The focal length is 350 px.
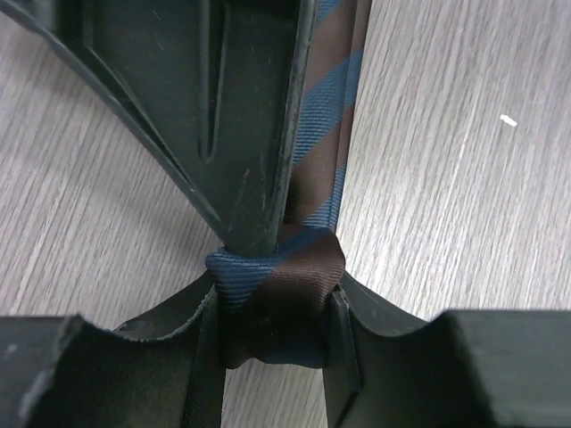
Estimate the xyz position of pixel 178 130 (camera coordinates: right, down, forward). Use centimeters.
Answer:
(-2.9, -2.3, 9.3)

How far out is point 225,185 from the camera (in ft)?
0.321

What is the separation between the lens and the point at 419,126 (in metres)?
0.167

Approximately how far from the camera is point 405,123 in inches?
6.55

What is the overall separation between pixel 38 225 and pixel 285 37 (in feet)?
0.437

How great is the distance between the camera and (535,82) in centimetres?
17.4

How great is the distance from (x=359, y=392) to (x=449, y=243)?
0.110m

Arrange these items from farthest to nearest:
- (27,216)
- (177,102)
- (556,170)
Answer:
(556,170), (27,216), (177,102)

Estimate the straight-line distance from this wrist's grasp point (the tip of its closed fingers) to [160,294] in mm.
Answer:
53

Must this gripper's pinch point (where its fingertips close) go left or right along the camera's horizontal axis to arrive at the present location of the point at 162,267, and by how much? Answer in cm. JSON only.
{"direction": "left", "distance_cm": 5.0}

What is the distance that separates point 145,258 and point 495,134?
174 millimetres

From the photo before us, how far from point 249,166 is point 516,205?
14.0 cm

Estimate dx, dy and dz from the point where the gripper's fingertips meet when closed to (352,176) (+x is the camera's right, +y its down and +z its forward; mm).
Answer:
(34, -37, 13)

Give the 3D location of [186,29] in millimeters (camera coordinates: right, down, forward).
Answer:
(-24, -45, 85)

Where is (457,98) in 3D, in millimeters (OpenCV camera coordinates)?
(83, -57, 170)

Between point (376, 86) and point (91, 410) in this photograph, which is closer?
point (91, 410)

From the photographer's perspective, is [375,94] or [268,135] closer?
[268,135]

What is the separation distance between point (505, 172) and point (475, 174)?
0.62 inches

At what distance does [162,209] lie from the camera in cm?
15.4

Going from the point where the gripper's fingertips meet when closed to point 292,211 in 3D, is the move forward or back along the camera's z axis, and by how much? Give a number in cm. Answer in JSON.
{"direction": "back", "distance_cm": 2.4}

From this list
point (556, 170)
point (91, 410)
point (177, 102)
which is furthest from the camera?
point (556, 170)

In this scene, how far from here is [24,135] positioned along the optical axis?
0.152m

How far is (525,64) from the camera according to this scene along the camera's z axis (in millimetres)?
175

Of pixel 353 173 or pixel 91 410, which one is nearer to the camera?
pixel 91 410

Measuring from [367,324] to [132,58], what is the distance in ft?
0.278

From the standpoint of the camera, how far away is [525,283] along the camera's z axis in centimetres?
16.3

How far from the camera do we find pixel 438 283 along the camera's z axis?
16.0cm
